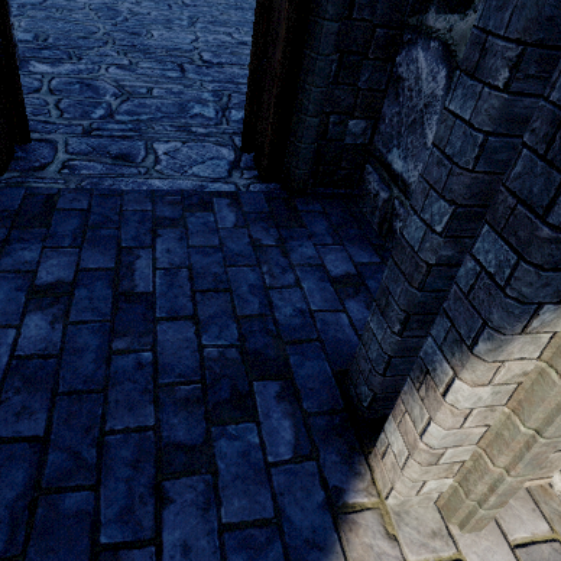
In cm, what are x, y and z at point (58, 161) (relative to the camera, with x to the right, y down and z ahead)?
(-153, -83, 310)

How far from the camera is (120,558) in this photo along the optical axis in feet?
4.53

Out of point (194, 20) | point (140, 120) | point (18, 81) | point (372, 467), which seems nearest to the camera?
point (372, 467)

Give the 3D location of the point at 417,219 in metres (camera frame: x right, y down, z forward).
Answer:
(0.42, -0.19, 1.43)

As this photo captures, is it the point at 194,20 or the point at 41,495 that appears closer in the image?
the point at 41,495

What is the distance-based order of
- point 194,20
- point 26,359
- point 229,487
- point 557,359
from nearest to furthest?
point 557,359
point 229,487
point 26,359
point 194,20

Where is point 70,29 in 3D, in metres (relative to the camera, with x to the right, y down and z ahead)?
(-2.75, -3.28, 5.80)

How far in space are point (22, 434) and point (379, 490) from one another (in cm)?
126

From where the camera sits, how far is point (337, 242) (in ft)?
9.34

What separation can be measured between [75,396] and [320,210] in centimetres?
194

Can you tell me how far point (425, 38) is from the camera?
240 centimetres

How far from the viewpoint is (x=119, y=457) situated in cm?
161

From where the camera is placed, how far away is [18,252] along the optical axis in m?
2.33

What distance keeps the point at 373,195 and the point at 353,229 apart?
0.88 ft

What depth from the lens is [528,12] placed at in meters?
0.98

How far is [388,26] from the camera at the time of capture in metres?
2.71

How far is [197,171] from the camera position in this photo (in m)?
3.28

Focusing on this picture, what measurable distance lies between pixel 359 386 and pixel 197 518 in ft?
2.51

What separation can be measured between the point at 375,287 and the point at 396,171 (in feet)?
2.39

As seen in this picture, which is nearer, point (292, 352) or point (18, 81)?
point (292, 352)

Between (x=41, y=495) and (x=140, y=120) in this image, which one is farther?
(x=140, y=120)

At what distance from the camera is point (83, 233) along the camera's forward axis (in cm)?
253

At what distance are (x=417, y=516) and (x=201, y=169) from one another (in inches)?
100
